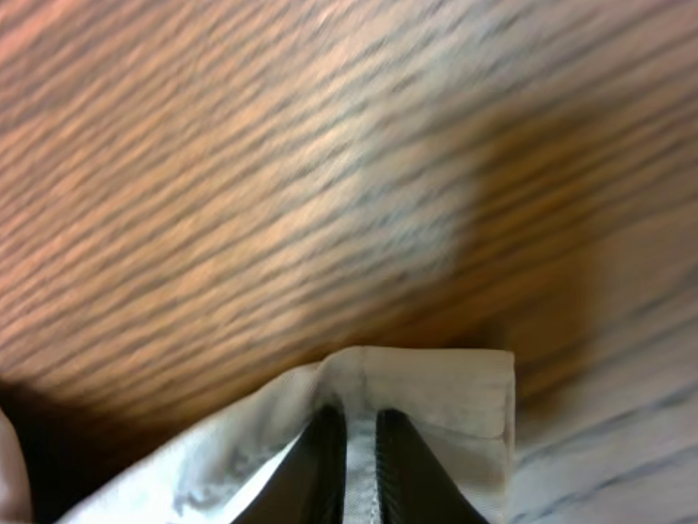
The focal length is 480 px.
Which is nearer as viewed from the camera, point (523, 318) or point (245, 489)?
point (523, 318)

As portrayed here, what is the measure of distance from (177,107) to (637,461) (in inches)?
4.49

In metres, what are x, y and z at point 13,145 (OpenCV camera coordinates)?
(-0.078, -0.027, 0.112)

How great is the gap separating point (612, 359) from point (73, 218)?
0.389 ft

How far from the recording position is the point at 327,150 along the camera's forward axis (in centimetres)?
9.1

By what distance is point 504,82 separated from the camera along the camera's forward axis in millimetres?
80

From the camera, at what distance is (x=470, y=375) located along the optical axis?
0.089 meters

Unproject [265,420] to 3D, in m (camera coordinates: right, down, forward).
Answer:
(-0.018, 0.034, 0.103)

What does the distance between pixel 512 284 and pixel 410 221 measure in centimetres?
2.2

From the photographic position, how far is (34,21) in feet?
0.339

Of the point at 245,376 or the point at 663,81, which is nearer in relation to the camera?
the point at 663,81

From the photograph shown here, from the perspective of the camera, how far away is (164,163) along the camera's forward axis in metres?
0.102

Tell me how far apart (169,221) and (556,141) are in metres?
0.080

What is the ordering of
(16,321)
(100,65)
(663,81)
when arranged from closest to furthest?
(663,81) < (100,65) < (16,321)

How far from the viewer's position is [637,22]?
73 mm

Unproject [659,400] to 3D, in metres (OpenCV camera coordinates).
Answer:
(0.056, 0.025, 0.084)

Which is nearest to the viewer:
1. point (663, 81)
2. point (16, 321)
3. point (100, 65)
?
point (663, 81)

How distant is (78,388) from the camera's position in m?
0.123

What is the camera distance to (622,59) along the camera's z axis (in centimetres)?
7.5

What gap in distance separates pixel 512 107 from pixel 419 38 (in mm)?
20

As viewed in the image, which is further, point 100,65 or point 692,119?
point 100,65

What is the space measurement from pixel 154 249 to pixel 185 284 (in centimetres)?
1.1

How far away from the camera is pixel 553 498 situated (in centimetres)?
9.4
